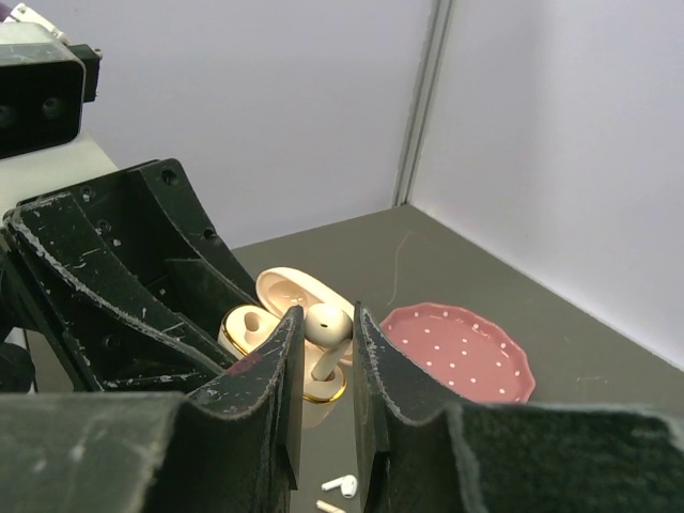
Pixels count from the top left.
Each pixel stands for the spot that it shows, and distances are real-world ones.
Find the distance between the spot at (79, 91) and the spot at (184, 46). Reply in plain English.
They're about 0.453m apart.
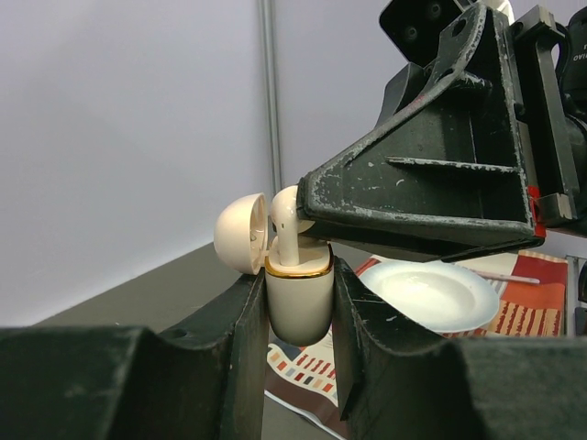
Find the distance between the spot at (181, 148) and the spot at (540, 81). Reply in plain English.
They're about 0.757m apart.
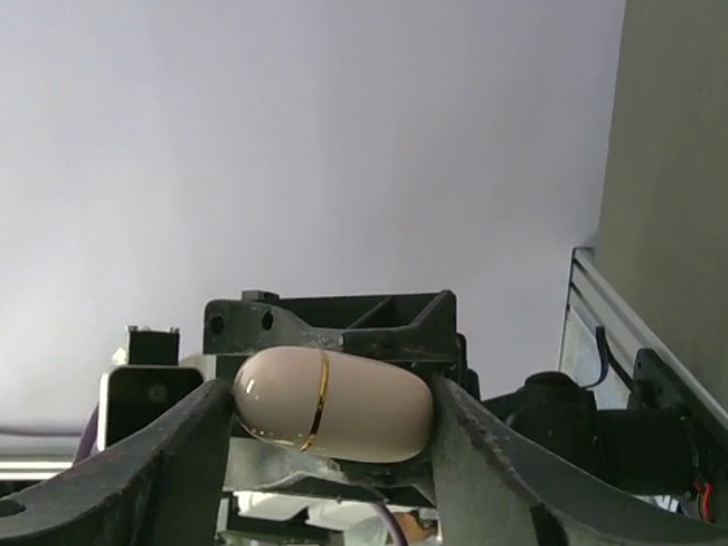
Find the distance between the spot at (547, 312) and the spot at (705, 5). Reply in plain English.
They're about 0.384m apart.
